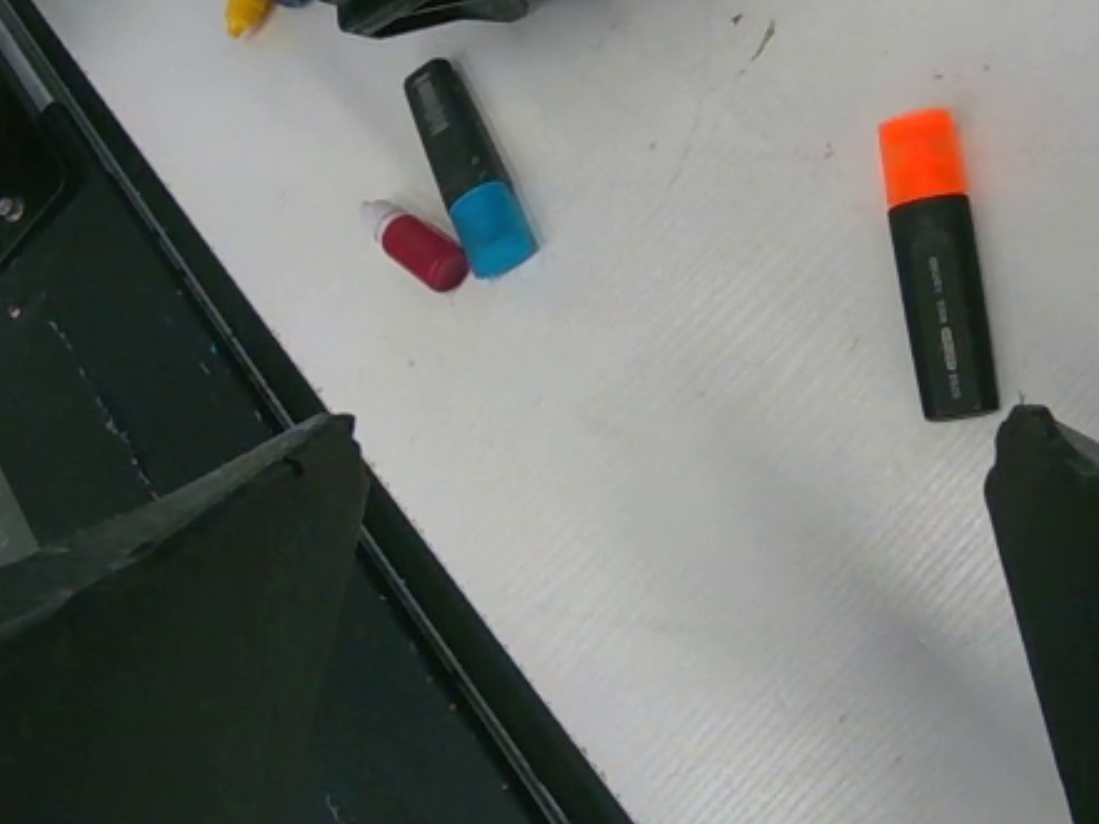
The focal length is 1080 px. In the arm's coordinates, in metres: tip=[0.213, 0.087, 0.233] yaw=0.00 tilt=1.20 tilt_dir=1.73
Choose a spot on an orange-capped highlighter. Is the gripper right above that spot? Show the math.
Orange-capped highlighter: at (920, 148)
Spot straight below the gripper: (942, 544)
Error right in the image ≈ 0.005 m, after correcting for the viewing angle (in raw pixels, the point is left of the landing spot)
Error up in the image ≈ 0.130 m
Image right, in the arm's axes = (cos(yaw), sin(yaw)) = (cos(0.00), sin(0.00)) = (1.000, 0.000)
Image up, in the arm's axes = (-sin(yaw), cos(yaw)) = (0.000, 1.000)
Move = error right * image right + error up * image up = 0.005 * (1.000, 0.000) + 0.130 * (0.000, 1.000) = (0.005, 0.130) m
New position = tip + move = (0.213, 0.087) + (0.005, 0.130) = (0.218, 0.217) m
Length of the move = sqrt(0.005^2 + 0.130^2) = 0.130 m
Lined up (within 0.02 m)? 0.130 >= 0.02, so no
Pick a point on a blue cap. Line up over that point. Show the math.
Blue cap: at (485, 213)
Spot straight below the gripper: (942, 544)
Error right in the image ≈ -0.167 m
Error up in the image ≈ 0.133 m
Image right, in the arm's axes = (cos(yaw), sin(yaw)) = (cos(0.00), sin(0.00)) = (1.000, 0.000)
Image up, in the arm's axes = (-sin(yaw), cos(yaw)) = (0.000, 1.000)
Move = error right * image right + error up * image up = -0.167 * (1.000, 0.000) + 0.133 * (0.000, 1.000) = (-0.167, 0.133) m
New position = tip + move = (0.213, 0.087) + (-0.167, 0.133) = (0.046, 0.220) m
Length of the move = sqrt((-0.167)^2 + 0.133^2) = 0.213 m
Lined up already (within 0.02 m)? 0.213 >= 0.02, so no
